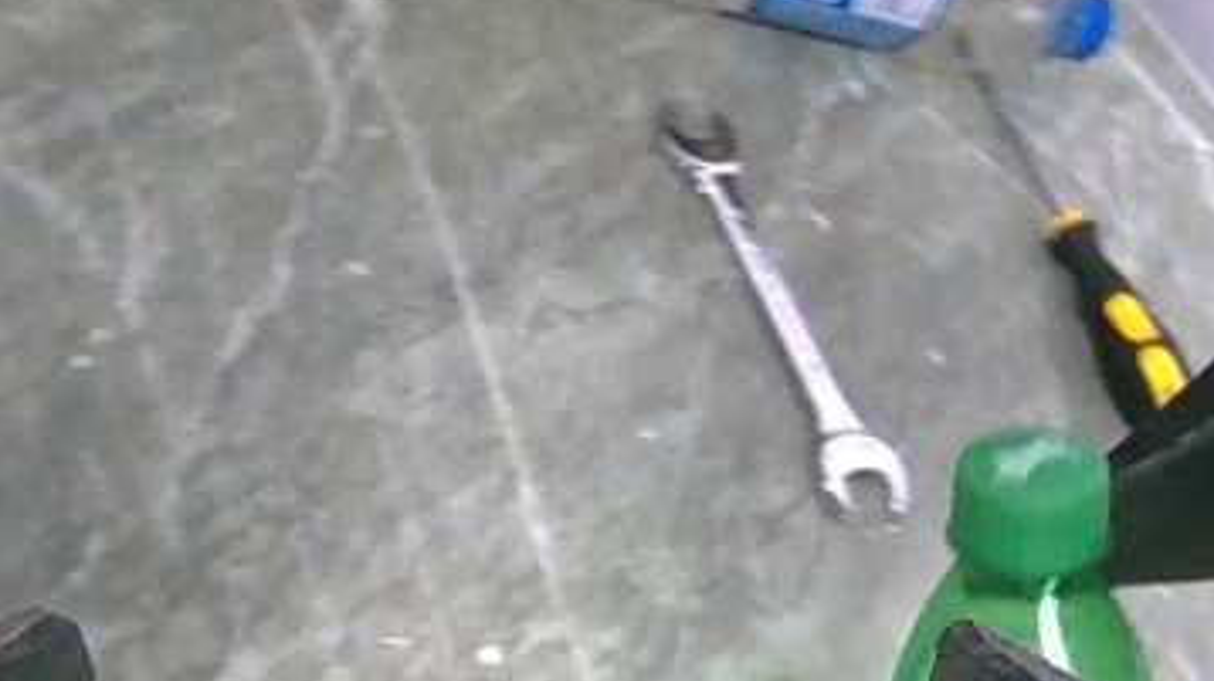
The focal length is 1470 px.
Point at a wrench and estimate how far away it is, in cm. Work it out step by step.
Pixel: (690, 127)
Edges: (689, 107), (861, 475)
Size in the image = √((861 - 689)² + (475 - 107)²) = 406 px
Physical size ≈ 15.3 cm
Depth = focal length · physical size / size in the image = 1470 · 15.3 / 406 = 55.4 cm
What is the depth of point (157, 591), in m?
0.401
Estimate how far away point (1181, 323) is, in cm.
61.7
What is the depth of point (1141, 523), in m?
0.311
